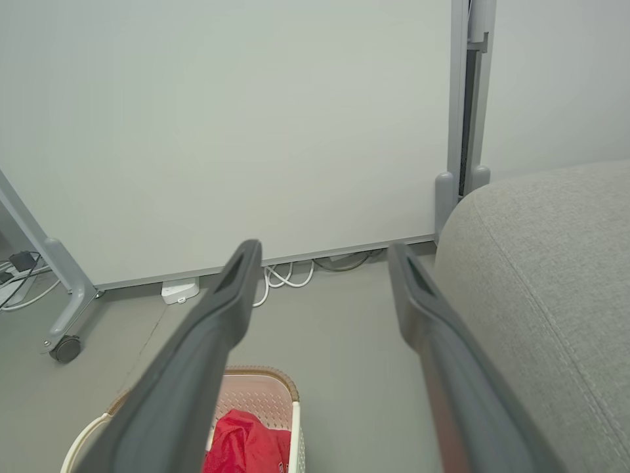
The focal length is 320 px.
Which one is closer to the lens, pixel (199, 146) or pixel (130, 318), in this image?
Answer:
Pixel (199, 146).
Now determine: pixel (500, 32) or pixel (58, 247), which is farther from the camera?
Answer:
Pixel (58, 247).
Is the camera closer to pixel (286, 196) than to pixel (439, 107)?
Answer:
Nope.
What's the distance from my viewpoint to pixel (380, 249)? No need to be exact. Don't use digits.
Answer:
Ninety centimetres.
Pixel (380, 249) and pixel (500, 32): distance? No need to be exact. Don't use digits.
Answer:
Fifty-six centimetres.
